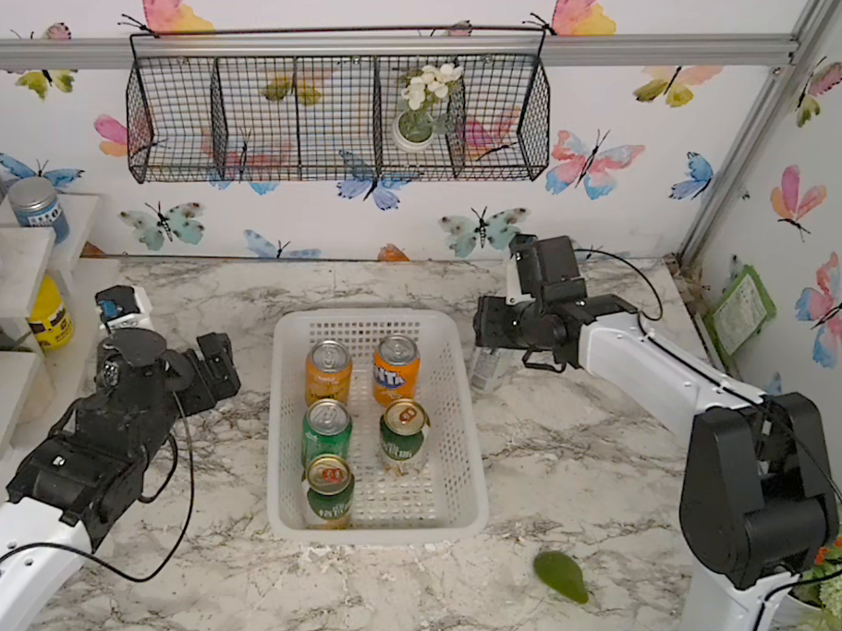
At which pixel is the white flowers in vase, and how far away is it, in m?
(413, 127), 0.974 m
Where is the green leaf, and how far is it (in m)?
(556, 566), 0.878 m
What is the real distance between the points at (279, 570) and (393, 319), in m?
0.382
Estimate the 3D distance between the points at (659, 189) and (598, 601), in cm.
67.4
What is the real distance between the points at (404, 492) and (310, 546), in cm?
14.9
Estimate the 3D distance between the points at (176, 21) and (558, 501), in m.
0.833
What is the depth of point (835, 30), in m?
0.914
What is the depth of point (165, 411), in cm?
64.2
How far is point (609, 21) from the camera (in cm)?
95.0
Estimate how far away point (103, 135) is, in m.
1.078
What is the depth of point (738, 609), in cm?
55.7
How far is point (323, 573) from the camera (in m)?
0.887
